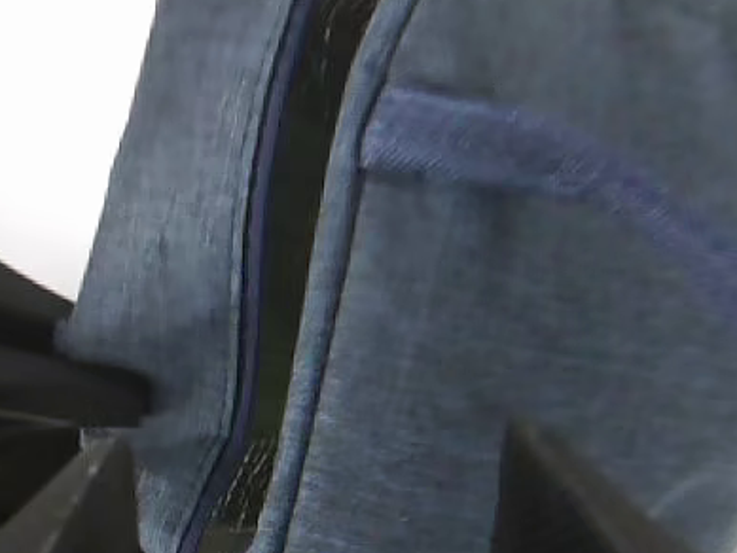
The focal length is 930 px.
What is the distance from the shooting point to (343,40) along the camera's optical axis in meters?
0.222

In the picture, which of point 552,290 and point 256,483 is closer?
point 552,290

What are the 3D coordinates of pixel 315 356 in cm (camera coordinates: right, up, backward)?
(-1.0, -1.5, -17.1)

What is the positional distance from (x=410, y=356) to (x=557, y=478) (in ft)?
0.232

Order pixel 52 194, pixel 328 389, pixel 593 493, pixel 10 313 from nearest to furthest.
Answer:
pixel 593 493 < pixel 328 389 < pixel 10 313 < pixel 52 194

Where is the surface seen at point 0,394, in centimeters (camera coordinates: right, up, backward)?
(-9.2, -3.0, -23.0)

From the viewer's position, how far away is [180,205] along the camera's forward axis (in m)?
0.230

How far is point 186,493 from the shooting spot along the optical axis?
0.859 feet

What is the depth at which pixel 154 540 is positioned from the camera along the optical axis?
263 mm

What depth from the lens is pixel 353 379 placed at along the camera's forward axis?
0.171 m

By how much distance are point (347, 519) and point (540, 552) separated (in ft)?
0.250

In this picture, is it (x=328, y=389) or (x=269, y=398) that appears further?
(x=269, y=398)

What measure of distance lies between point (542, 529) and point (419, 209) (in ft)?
0.265

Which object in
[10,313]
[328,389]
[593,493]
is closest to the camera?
[593,493]

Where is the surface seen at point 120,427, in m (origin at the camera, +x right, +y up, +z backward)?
(-0.071, -0.043, -0.263)

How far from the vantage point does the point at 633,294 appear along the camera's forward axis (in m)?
0.194

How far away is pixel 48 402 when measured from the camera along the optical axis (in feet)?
0.792

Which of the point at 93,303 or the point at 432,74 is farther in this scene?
the point at 93,303

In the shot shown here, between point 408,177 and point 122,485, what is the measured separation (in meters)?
0.084

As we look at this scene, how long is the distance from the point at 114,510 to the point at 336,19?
14.7 centimetres

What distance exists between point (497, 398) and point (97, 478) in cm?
10.0

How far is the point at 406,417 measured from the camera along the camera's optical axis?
0.572 feet

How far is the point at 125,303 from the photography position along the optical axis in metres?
0.242
